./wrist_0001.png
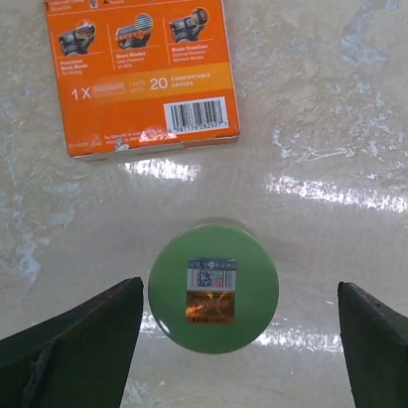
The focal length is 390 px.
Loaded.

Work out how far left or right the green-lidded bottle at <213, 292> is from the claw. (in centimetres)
1.0 cm to the left
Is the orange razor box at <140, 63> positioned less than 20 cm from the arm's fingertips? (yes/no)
yes
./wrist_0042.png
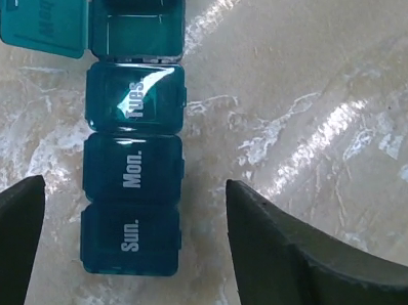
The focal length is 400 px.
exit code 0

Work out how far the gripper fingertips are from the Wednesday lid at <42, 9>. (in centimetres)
7.4 cm
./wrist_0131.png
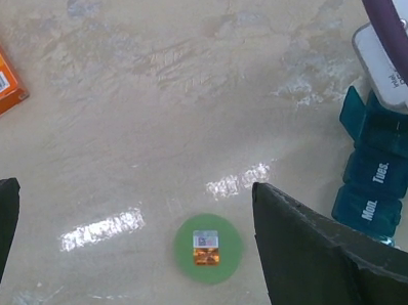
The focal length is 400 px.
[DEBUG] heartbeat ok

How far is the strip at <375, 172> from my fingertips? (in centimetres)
21.3 cm
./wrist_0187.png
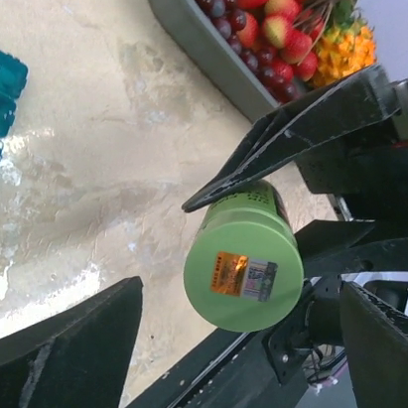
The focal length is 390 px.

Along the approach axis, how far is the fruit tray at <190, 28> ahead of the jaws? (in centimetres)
29.7 cm
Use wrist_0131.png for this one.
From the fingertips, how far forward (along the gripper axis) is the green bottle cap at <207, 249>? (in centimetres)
4.4 cm
